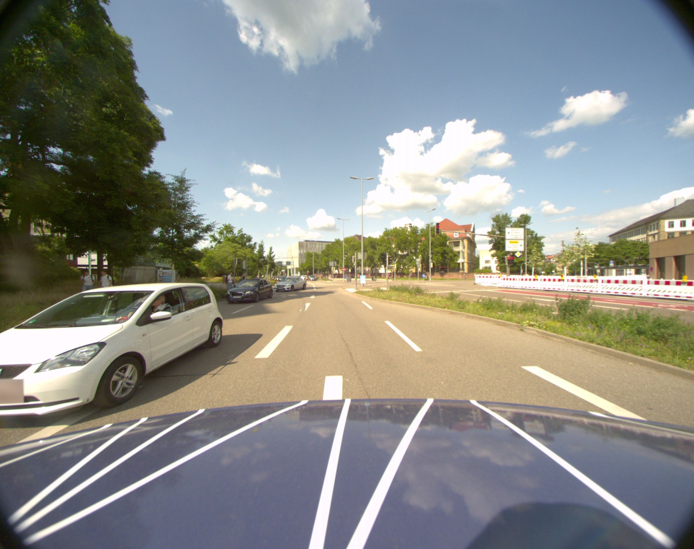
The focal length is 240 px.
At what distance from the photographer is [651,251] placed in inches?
1017

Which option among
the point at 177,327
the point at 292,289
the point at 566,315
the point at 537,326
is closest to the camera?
the point at 177,327

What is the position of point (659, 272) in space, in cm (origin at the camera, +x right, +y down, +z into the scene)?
(3210, -49, 2515)

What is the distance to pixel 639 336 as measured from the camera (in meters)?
4.73

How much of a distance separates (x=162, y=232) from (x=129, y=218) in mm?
5767

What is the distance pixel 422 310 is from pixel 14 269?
984 inches

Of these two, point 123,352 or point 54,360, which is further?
point 123,352

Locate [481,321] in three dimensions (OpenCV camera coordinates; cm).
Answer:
(408, 135, 744)

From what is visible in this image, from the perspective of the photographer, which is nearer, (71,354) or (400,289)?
(71,354)

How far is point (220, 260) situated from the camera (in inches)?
1784

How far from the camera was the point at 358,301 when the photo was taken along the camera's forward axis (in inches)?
578

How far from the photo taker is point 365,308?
1177cm

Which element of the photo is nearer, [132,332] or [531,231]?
[132,332]

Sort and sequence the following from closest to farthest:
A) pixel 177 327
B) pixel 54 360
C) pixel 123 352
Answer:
pixel 54 360
pixel 123 352
pixel 177 327

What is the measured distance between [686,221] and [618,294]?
353 ft

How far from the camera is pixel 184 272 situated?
45.5m

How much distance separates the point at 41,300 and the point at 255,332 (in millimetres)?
13843

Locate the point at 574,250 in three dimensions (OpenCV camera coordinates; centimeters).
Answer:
(2215, -260, 2382)

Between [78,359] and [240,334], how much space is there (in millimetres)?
4507

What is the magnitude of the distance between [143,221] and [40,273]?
1492 centimetres

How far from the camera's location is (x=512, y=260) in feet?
248

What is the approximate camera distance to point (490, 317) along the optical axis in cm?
789

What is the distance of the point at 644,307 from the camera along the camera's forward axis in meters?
10.6
